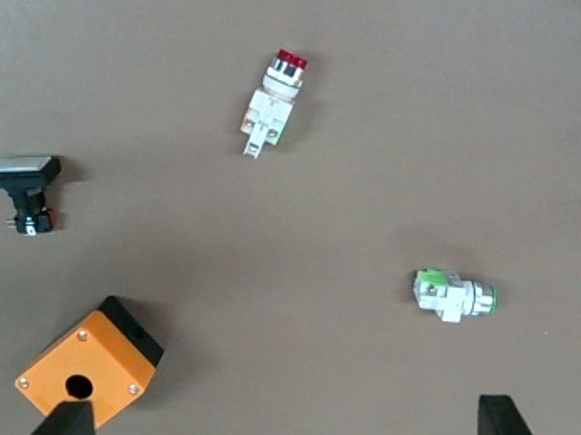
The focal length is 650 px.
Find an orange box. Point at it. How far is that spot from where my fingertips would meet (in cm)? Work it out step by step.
Where the fingertips would meet: pixel (291, 413), depth ~ 16.4 cm
Orange box: pixel (101, 362), depth ~ 49.8 cm
Ahead = object depth - fingertip depth = 49.8 - 16.4 = 33.4 cm
Right of the fingertips ~ -16.7 cm
Down from the fingertips ~ 8.8 cm
Distance = sqrt(ahead**2 + right**2 + down**2) = sqrt(33.4**2 + (-16.7)**2 + 8.8**2) = 38.4 cm
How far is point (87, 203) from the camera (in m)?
0.537
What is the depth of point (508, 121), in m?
0.518
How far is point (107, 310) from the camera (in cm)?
53.6
